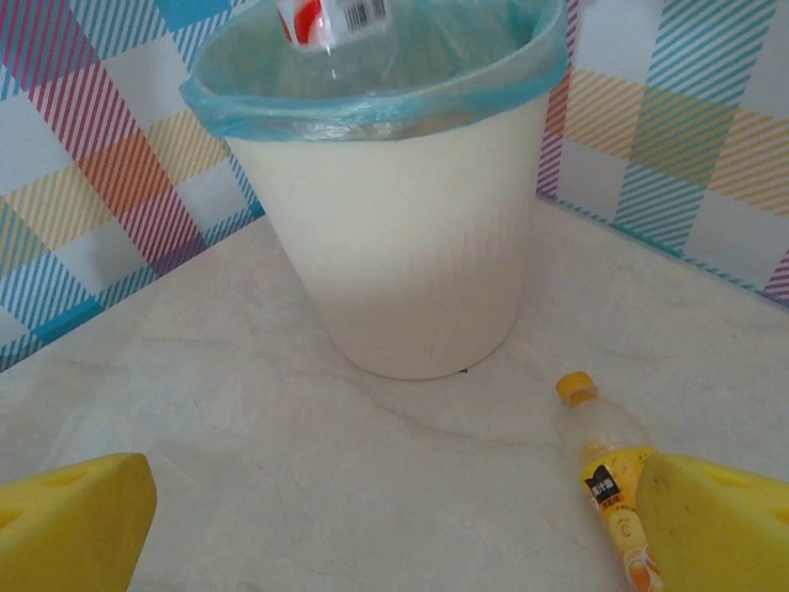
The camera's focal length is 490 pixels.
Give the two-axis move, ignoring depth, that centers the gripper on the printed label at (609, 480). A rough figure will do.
0.15 m to the right, 0.19 m down.
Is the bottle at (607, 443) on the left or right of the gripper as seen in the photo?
Right.
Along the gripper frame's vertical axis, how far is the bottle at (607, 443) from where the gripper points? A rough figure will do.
0.19 m down.
